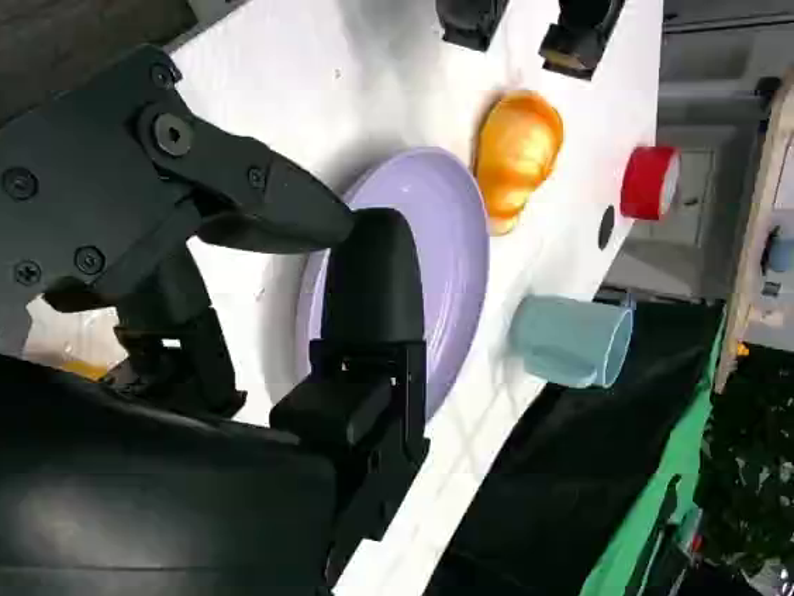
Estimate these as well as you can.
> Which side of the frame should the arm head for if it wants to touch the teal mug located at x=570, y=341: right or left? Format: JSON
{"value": "right"}
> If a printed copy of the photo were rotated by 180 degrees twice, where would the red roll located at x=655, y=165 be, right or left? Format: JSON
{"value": "right"}
